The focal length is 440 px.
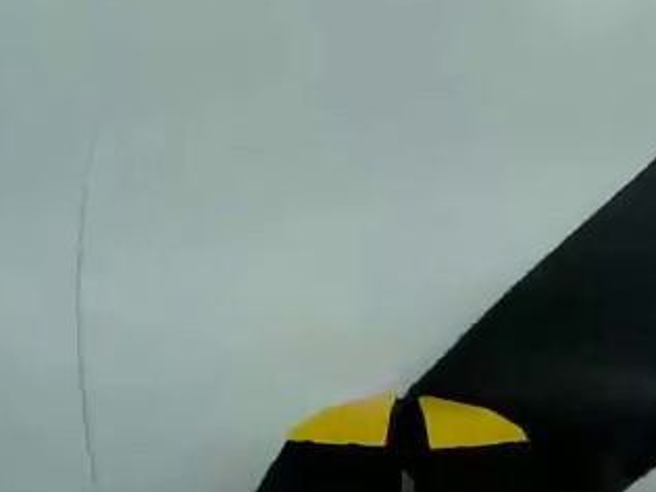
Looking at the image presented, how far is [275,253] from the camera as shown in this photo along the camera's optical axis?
13.6 cm

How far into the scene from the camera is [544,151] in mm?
154

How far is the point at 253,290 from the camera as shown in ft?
0.43

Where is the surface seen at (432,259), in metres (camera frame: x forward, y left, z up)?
(0.137, -0.033, -0.004)

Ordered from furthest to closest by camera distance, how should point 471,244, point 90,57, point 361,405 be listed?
1. point 90,57
2. point 471,244
3. point 361,405

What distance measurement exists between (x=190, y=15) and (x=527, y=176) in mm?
159

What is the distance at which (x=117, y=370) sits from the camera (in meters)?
0.12

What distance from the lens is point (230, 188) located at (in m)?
0.14

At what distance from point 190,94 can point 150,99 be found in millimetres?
17

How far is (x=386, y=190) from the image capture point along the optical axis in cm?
14.5

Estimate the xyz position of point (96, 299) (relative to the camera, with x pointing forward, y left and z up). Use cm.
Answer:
(12.8, 7.6, -1.8)

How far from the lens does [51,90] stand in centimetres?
15.5

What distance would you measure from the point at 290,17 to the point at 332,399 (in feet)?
0.50

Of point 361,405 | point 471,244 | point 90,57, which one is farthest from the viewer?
point 90,57

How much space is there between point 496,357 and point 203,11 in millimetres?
183

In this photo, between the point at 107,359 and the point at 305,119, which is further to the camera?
the point at 305,119

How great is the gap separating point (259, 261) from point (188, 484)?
0.07 m

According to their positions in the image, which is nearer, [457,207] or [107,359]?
[107,359]

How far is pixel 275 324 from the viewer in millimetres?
129

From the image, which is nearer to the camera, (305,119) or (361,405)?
(361,405)

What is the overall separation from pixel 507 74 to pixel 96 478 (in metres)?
0.22

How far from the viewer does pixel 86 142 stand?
147 millimetres

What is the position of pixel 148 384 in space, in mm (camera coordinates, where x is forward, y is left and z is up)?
(121, 55, -42)
